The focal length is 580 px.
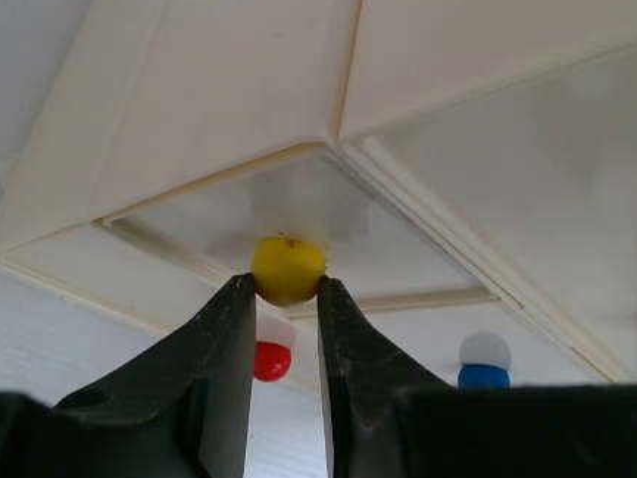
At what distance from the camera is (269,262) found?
0.459ft

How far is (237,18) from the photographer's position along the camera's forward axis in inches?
5.29

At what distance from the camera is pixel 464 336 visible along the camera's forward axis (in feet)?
0.598

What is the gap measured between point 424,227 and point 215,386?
57 millimetres

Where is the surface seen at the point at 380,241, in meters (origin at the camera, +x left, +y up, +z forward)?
(-0.014, -0.001, 0.132)

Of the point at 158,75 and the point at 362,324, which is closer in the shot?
the point at 362,324

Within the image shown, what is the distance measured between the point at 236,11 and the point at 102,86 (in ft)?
0.228

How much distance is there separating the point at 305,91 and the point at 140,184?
5.0 cm

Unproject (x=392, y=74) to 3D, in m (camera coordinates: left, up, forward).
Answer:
(-0.012, 0.026, 0.091)

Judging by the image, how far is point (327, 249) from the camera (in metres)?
0.141

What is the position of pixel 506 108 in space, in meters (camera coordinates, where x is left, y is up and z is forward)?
(-0.027, 0.019, 0.082)

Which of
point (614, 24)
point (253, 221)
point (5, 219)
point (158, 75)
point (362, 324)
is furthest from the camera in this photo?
point (5, 219)

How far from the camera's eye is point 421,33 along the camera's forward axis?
90 mm

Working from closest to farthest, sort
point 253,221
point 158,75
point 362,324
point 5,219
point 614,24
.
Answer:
point 614,24 < point 362,324 < point 253,221 < point 158,75 < point 5,219

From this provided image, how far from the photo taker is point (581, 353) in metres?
0.177

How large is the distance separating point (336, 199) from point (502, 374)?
5.11 inches

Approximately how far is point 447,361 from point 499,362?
1.8cm

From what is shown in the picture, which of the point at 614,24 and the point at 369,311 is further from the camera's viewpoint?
the point at 369,311

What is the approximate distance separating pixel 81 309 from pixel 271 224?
12.9 cm

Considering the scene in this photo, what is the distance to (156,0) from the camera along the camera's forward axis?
18.5cm

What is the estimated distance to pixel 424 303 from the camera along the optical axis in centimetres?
15.9

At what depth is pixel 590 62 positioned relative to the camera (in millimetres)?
73

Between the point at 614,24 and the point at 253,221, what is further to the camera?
the point at 253,221
